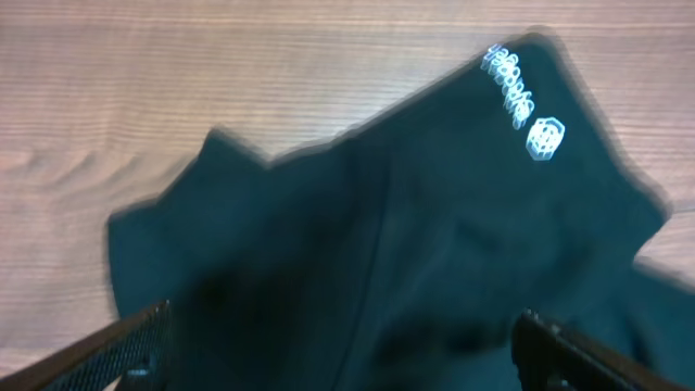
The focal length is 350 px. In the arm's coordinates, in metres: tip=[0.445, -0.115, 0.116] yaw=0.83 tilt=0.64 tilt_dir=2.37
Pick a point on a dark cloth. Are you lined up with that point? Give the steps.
Dark cloth: at (351, 261)
Spot straight below the gripper: (342, 288)
Gap right in the picture ≈ 0.005 m
Gap up in the picture ≈ 0.015 m
Picture right, in the arm's axes = (cos(yaw), sin(yaw)) = (cos(0.83), sin(0.83)) = (0.675, 0.738)
Picture up, in the arm's axes = (-sin(yaw), cos(yaw)) = (-0.738, 0.675)
Move = gap right × picture right + gap up × picture up = 0.005 × (0.675, 0.738) + 0.015 × (-0.738, 0.675) = (-0.008, 0.014) m
Goal = tip + move = (0.445, -0.115) + (-0.008, 0.014) = (0.437, -0.101) m
Length of the move = √((-0.008)² + 0.014²) = 0.016 m
Lined up (within 0.02 m)? 0.016 < 0.02, so yes
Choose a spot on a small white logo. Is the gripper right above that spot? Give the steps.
Small white logo: at (546, 134)
Spot straight below the gripper: (342, 288)
Gap right in the picture ≈ 0.125 m
Gap up in the picture ≈ 0.094 m
Picture right, in the arm's axes = (cos(yaw), sin(yaw)) = (cos(0.83), sin(0.83)) = (0.675, 0.738)
Picture up, in the arm's axes = (-sin(yaw), cos(yaw)) = (-0.738, 0.675)
Move = gap right × picture right + gap up × picture up = 0.125 × (0.675, 0.738) + 0.094 × (-0.738, 0.675) = (0.015, 0.156) m
Goal = tip + move = (0.445, -0.115) + (0.015, 0.156) = (0.460, 0.041) m
Length of the move = √(0.015² + 0.156²) = 0.157 m
Lined up (within 0.02 m)? 0.157 ≥ 0.02, so no
